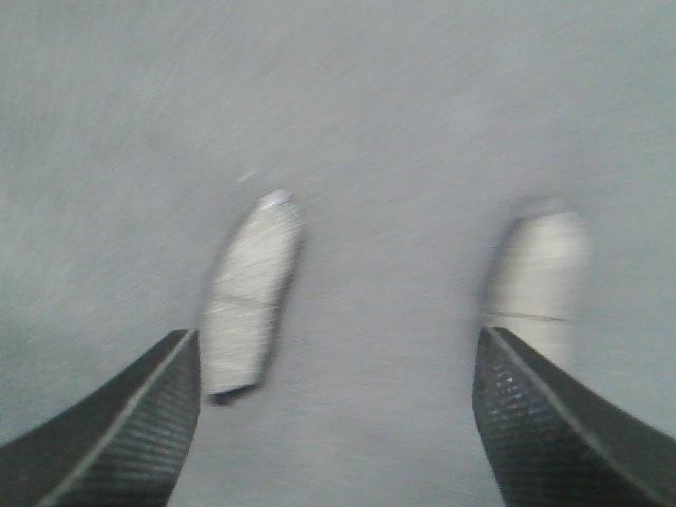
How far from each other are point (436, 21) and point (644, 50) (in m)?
0.120

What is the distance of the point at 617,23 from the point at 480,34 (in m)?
0.079

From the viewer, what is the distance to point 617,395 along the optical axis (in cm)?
28.4

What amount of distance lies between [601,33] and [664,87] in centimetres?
4.7

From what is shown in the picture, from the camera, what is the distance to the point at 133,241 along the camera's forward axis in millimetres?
308

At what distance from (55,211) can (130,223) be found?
0.152 feet

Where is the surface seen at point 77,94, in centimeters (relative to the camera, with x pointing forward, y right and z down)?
(31.9, -15.7, -8.6)

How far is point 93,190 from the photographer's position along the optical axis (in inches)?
12.30

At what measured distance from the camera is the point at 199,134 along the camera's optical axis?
0.312 metres

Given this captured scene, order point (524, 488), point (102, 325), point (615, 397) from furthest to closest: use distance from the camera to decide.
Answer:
point (102, 325), point (615, 397), point (524, 488)

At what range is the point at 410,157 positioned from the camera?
0.994 ft

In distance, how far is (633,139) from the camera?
0.296 m

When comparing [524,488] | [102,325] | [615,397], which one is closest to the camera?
[524,488]

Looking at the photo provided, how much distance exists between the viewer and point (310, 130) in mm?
308

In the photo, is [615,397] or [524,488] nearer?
[524,488]

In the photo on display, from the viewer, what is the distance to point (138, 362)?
0.331 feet

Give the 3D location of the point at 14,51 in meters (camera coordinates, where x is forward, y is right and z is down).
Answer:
(0.324, -0.199, -0.115)

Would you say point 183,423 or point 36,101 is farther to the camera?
point 36,101

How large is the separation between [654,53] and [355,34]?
0.172 metres

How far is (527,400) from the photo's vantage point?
9.2 cm

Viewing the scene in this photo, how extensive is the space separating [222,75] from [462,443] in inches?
9.95

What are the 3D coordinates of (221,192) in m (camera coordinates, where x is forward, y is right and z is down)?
(0.307, -0.068, -0.026)

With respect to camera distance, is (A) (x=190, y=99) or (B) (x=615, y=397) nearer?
(B) (x=615, y=397)
